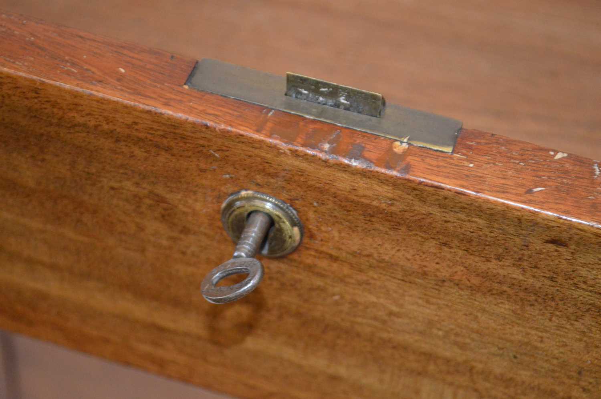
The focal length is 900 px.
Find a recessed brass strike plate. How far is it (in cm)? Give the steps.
Pixel: (325, 104)
Edge pixels: (193, 70), (455, 135)
Span in pixels = sqrt((455 - 193)**2 + (135 - 70)**2) = 270 px
Actual span ~ 6.2 cm
Depth = focal length * actual span / span in pixels = 900 * 6.2 / 270 = 20.7 cm
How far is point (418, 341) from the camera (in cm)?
23.2
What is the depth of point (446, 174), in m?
0.193
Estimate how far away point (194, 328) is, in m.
0.265
